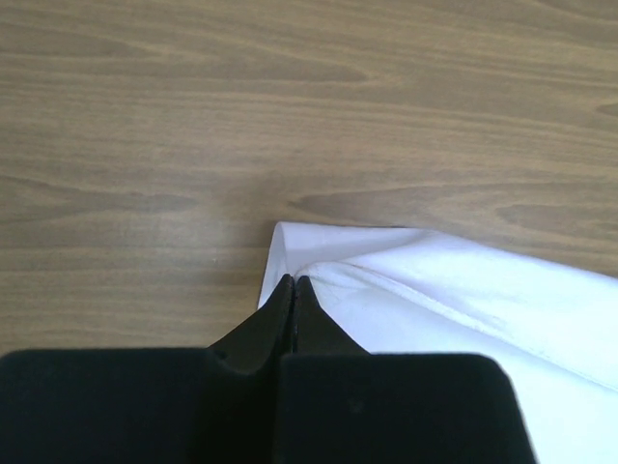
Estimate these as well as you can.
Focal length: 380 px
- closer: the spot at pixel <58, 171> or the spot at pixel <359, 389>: The spot at pixel <359, 389>
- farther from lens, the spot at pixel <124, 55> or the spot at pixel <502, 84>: The spot at pixel <502, 84>
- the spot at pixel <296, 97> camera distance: 20.3 centimetres
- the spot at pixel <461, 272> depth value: 22.8 centimetres
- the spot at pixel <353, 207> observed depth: 21.0 centimetres
